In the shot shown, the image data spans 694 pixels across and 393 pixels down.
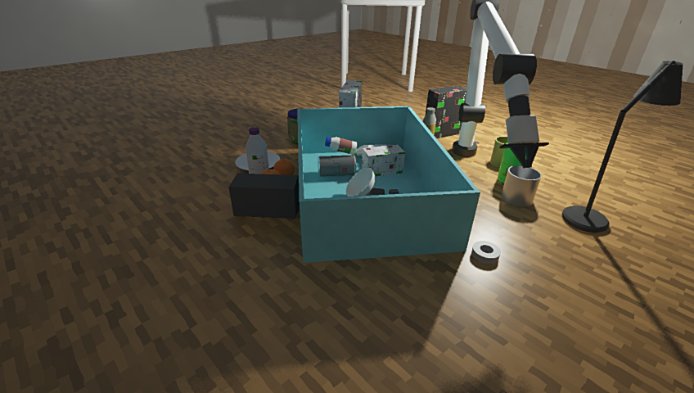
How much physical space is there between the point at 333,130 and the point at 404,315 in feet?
2.546

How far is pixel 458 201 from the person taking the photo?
2.704ft

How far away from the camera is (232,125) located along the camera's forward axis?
1597 millimetres

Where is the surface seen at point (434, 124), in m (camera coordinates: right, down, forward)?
(0.336, -0.280, 1.423)

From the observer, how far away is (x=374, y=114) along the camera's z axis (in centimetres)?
131.4

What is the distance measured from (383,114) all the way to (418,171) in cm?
25.5

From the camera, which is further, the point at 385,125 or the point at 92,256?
the point at 385,125

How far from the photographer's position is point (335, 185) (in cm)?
116.7

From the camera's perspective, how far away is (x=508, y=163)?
115.3 centimetres

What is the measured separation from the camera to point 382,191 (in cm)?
112.6

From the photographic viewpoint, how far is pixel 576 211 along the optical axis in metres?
1.034

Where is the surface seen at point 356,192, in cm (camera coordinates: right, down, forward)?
(2.8, -1.1, 110.5)

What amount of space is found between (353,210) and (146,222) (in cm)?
58.6

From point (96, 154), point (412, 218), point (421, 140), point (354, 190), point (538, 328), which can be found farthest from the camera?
point (96, 154)

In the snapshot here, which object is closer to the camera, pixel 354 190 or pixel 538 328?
pixel 538 328

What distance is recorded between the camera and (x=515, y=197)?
107.6 centimetres

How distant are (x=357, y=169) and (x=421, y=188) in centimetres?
23.7

